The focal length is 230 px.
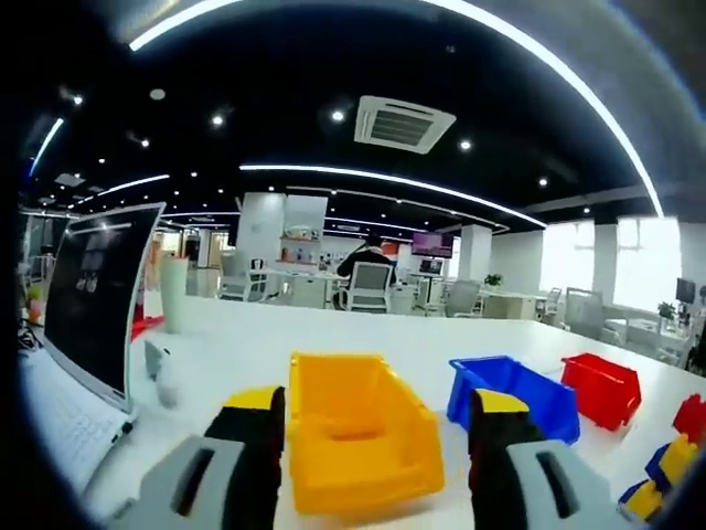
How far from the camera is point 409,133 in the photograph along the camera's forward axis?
6.929 feet

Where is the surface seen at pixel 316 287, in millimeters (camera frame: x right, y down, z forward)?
(-698, 27, 2997)

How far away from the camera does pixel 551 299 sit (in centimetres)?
336.9

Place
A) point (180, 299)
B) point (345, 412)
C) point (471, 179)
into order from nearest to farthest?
point (345, 412)
point (180, 299)
point (471, 179)

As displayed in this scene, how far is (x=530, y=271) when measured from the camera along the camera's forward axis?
4420mm

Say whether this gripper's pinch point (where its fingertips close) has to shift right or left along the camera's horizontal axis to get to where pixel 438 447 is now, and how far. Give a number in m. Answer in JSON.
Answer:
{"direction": "right", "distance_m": 0.056}

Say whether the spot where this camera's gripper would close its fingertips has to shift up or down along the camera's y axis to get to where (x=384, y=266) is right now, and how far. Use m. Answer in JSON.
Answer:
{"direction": "up", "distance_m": 0.263}

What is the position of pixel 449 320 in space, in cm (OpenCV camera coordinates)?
(33.3, 14.6, 92.2)

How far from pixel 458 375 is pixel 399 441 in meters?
0.12

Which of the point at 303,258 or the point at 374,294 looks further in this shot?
the point at 303,258

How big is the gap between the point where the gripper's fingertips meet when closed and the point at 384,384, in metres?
0.14

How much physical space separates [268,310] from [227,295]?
1876 millimetres

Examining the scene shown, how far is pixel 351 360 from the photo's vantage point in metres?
0.27

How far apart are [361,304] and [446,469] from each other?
2445 mm

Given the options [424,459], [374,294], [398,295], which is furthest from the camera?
[398,295]

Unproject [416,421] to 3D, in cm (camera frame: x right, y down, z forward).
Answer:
(4.0, 11.6, 17.2)

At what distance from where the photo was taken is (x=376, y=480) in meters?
0.12

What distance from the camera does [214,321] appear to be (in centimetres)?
54.5

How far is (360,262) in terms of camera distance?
8.239ft

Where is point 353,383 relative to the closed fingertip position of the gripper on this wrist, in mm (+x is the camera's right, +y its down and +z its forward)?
(-17, 70, 144)

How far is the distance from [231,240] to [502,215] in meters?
6.00

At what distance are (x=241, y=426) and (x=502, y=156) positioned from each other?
146.30 inches

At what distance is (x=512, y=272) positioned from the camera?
486.0cm

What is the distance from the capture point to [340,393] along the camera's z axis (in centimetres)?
26.1

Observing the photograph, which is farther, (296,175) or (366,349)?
(296,175)

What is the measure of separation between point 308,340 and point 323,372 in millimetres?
292

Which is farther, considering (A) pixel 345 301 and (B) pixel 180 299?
(A) pixel 345 301
